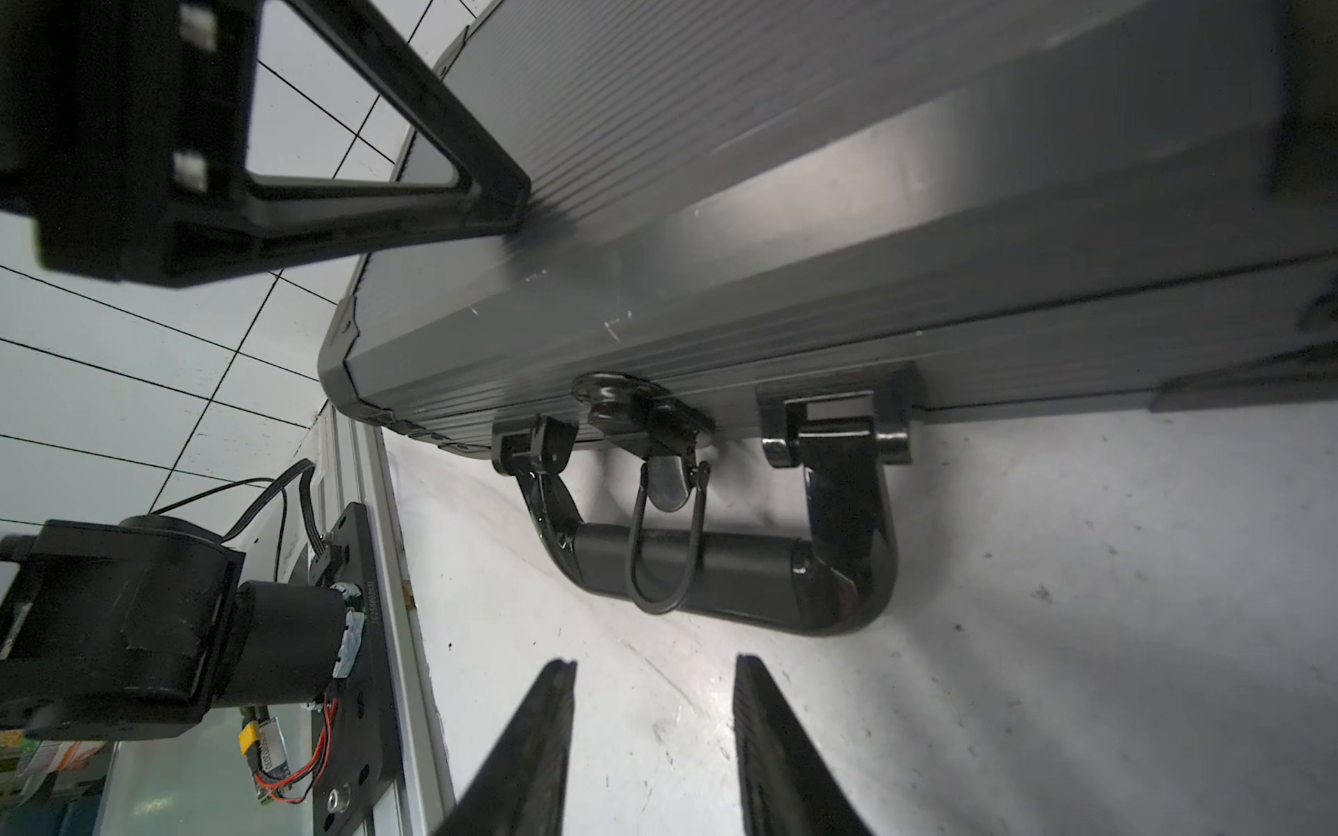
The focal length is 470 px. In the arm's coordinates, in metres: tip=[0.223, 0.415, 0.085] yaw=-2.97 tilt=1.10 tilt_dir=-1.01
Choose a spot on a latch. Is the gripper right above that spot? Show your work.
Latch: at (661, 463)
Going straight down, the gripper lands at: (790, 688)
Error right in the picture ~ -0.023 m
Error up in the picture ~ 0.062 m
Picture right, in the arm's axes = (cos(yaw), sin(yaw)) = (cos(-2.97), sin(-2.97)) = (-0.985, -0.171)
Picture up, in the arm's axes = (-sin(yaw), cos(yaw)) = (0.171, -0.985)
Move = error right * picture right + error up * picture up = -0.023 * (-0.985, -0.171) + 0.062 * (0.171, -0.985) = (0.033, -0.057) m
New position = tip + move = (0.223, 0.415) + (0.033, -0.057) = (0.256, 0.358) m
Distance to move = sqrt(0.033**2 + (-0.057)**2) = 0.066 m
Lined up (within 0.02 m)? 0.066 >= 0.02, so no
